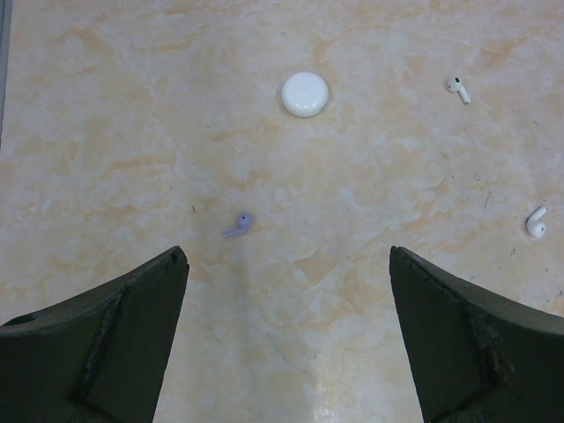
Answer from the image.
Question: How much more must the gripper move forward for its fingers to be level with the purple earbud at (245, 219) (mm)? Tell me briefly.
Answer: About 132 millimeters, forward only.

Question: I want to know the distance between the gripper fingertips and the white earbud at (538, 228). Report lengths in mm. Tell me briefly.
Answer: approx 294 millimeters

Question: Relative to my gripper, is the purple earbud at (245, 219) on the left or the right? Answer in a sentence.
Answer: Pretty sure it's left.

